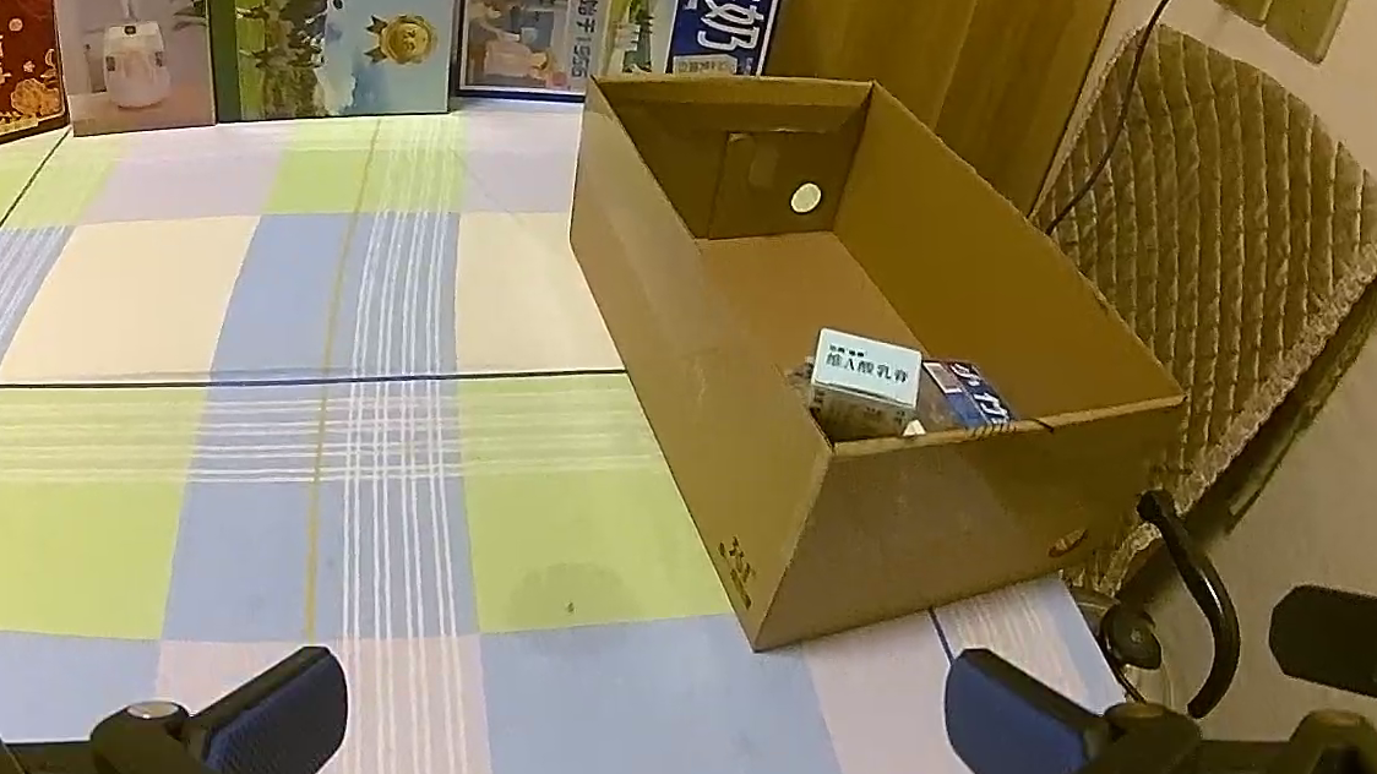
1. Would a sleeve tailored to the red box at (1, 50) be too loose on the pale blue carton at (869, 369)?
yes
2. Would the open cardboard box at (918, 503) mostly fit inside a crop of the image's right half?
yes
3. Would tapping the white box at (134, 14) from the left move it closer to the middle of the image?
yes
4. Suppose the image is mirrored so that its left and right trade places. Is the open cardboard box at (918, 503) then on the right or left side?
left
